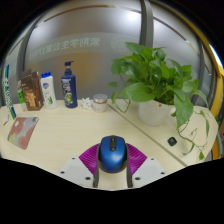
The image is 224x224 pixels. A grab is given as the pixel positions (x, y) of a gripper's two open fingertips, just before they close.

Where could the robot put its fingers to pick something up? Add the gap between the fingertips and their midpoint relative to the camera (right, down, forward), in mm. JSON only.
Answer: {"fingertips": [[91, 102], [109, 102]], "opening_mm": 90, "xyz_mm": [-59, -45, 426]}

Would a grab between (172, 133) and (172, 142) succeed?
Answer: No

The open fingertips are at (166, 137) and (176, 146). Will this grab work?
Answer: No

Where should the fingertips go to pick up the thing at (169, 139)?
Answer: [[171, 135], [171, 150]]

